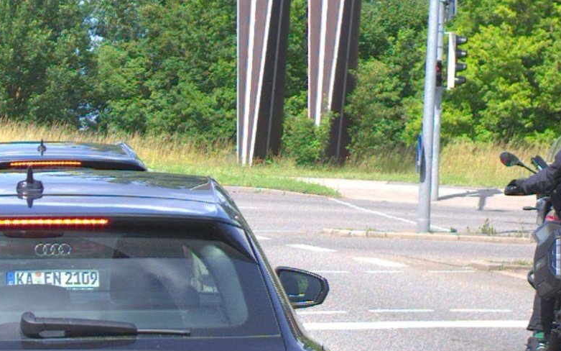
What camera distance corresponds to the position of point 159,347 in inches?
227

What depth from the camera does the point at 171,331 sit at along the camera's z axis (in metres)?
6.06

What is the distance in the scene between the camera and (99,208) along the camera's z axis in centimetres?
621

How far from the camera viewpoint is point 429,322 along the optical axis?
19.1 meters

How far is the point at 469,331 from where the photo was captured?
1865cm

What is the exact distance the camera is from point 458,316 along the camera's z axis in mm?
19942

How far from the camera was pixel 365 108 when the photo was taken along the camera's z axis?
64.2 m

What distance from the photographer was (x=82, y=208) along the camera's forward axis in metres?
6.15

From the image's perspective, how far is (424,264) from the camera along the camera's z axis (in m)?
27.6
